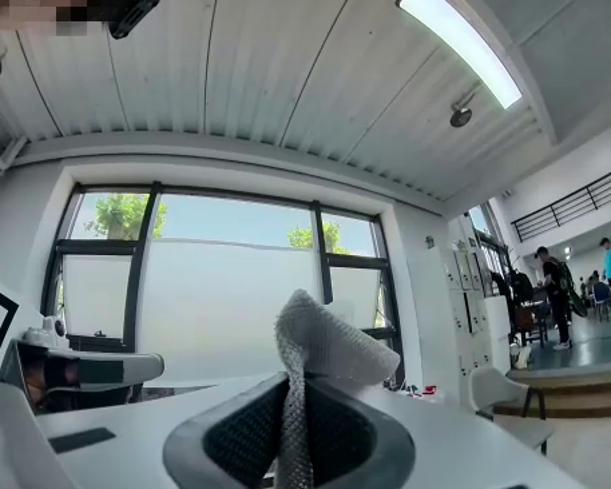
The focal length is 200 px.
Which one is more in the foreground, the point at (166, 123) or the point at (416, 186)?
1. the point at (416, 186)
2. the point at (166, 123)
2.
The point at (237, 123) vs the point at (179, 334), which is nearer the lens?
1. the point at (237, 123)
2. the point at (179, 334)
2.
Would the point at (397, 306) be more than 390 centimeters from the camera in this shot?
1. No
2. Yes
1.
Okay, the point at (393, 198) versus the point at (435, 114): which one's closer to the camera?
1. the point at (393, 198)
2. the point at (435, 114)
2.
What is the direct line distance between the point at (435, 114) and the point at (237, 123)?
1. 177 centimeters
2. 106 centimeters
1.
